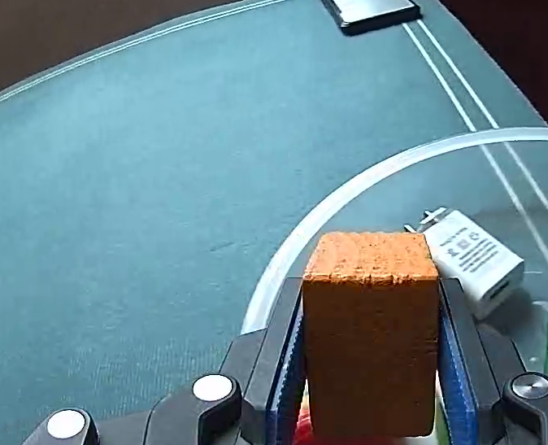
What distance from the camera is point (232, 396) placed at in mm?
82

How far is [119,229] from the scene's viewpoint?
12.45 inches

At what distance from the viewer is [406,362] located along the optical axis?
4.19 inches

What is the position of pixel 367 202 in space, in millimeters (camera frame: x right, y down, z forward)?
(43, -9, 227)

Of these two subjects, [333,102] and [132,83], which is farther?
[132,83]

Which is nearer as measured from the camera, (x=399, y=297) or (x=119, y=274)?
(x=399, y=297)

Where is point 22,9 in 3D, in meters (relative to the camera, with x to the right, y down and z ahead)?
(-0.446, -0.335, 0.721)

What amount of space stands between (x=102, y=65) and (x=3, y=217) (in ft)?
0.809

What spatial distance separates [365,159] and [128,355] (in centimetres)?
17.5

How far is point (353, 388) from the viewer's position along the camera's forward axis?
11.1 cm

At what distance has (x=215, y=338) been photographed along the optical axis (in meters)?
0.236

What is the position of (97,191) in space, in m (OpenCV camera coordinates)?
(-0.132, -0.020, 0.355)

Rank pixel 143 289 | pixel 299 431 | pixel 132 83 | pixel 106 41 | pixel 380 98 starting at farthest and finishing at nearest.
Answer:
pixel 106 41
pixel 132 83
pixel 380 98
pixel 143 289
pixel 299 431

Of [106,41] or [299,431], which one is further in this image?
[106,41]

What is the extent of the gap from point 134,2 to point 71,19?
0.118m

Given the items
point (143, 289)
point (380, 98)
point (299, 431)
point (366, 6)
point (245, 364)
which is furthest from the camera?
point (366, 6)

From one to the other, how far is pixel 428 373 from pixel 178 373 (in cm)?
14.9

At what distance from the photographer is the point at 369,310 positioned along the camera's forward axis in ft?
0.343

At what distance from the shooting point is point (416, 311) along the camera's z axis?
0.336ft

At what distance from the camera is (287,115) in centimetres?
35.2

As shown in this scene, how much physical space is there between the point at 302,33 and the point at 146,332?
0.316 meters

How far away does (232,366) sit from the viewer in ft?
0.302

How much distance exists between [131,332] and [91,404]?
0.045m
